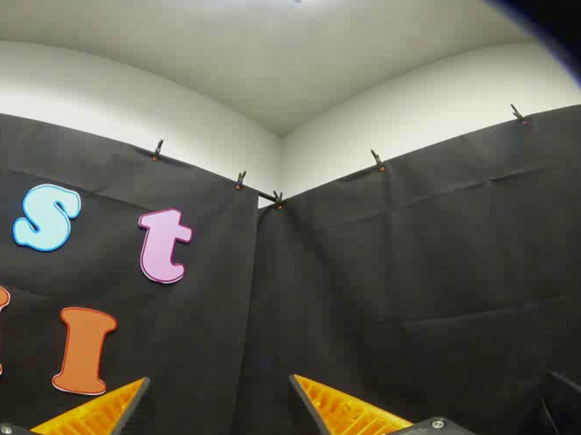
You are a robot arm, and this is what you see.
Q: What distance is pixel (419,363) from the camera at, in mm? Digits only.
A: 536
Q: If I'm looking through this camera, how far away is pixel (294,262), in mm? Digits only.
A: 1016
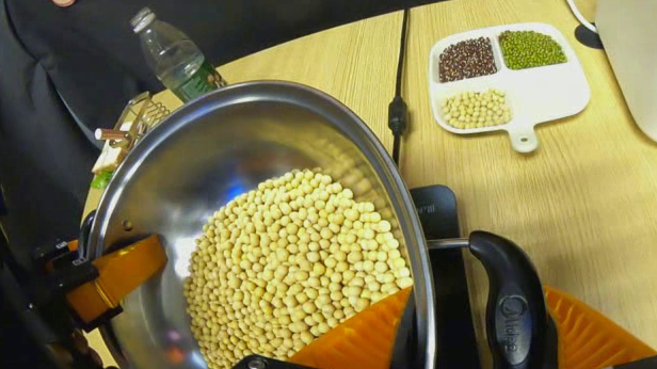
Q: What distance is pixel (206,217) from the camera at, in mm? Digits only.
A: 266
Q: If I'm looking through this camera, how far away is pixel (254,156), in mm? Digits only.
A: 243
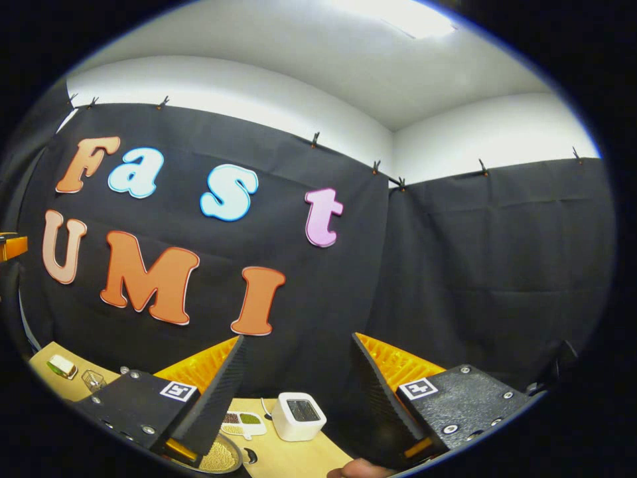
Q: What distance is pixel (210,362) from the camera at, in mm? Digits only.
A: 87
Q: If I'm looking through this camera, how far away is pixel (389,385), in mm? Digits only.
A: 72
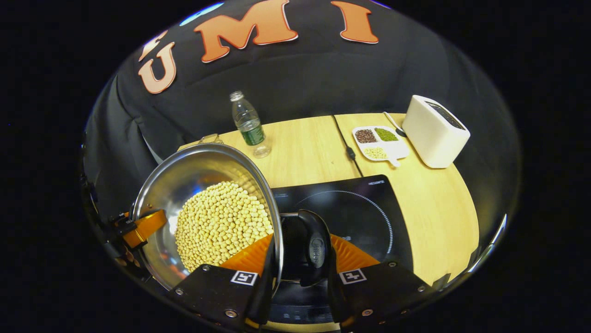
Q: What distance is pixel (361,265) from the camera at, in mm? Digits only.
A: 70
Q: If I'm looking through this camera, how far away is pixel (345,266), in mm? Digits only.
A: 73
